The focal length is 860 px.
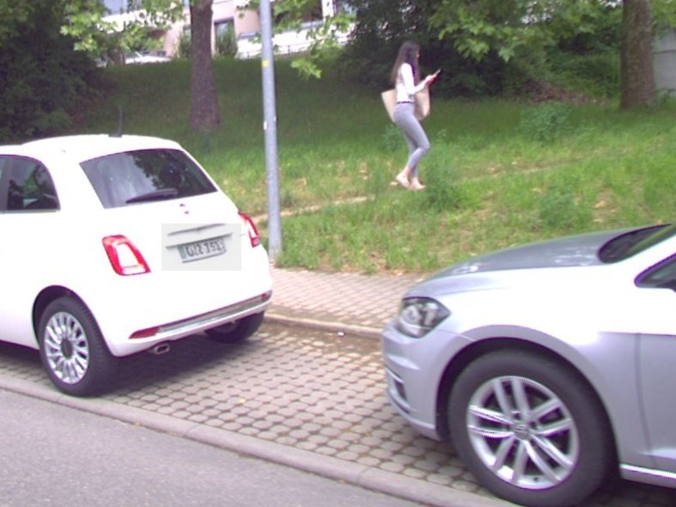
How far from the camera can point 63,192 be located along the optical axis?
16.4 ft

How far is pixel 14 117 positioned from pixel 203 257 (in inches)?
626

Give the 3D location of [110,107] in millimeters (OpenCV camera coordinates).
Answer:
(-5817, -3596, 21226)

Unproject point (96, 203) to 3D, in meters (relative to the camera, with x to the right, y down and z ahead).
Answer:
(-1.42, -0.28, 4.93)

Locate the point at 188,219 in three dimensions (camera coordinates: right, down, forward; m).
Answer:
(-0.92, -0.20, 5.25)

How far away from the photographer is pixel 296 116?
20.1 metres

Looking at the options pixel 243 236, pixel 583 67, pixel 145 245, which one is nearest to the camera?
pixel 145 245

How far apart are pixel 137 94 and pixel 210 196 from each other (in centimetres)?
1812

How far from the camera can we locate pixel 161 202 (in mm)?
5158

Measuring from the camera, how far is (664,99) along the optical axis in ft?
56.9

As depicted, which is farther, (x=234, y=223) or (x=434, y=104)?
(x=434, y=104)

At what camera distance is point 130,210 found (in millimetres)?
4986

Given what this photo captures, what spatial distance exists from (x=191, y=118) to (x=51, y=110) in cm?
479

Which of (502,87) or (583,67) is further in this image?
(583,67)

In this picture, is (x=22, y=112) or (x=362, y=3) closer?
(x=22, y=112)

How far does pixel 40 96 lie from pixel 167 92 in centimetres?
397

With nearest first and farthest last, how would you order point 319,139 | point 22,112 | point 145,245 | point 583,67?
point 145,245, point 319,139, point 22,112, point 583,67

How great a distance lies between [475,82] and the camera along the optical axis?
75.3 feet

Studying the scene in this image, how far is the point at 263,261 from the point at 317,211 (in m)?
4.45

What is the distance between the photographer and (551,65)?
27136 millimetres

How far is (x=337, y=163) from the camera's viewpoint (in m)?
13.4

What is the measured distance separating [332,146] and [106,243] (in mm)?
10014

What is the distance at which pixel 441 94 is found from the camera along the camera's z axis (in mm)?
23551
